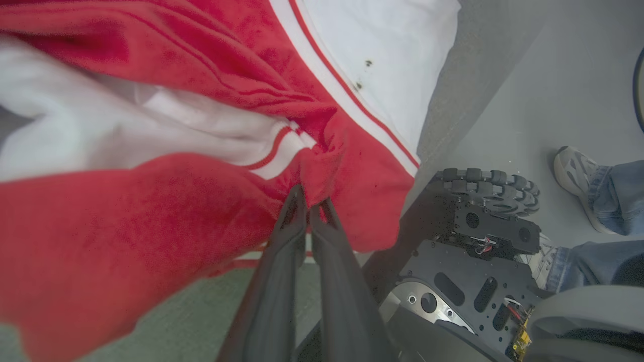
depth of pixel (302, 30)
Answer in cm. 14.8 cm
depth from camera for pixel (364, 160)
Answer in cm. 14.7 cm
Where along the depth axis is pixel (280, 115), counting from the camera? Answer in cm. 13.7 cm
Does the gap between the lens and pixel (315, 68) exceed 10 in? No
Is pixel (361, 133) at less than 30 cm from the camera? Yes
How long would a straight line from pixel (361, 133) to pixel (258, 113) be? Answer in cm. 6.1 cm
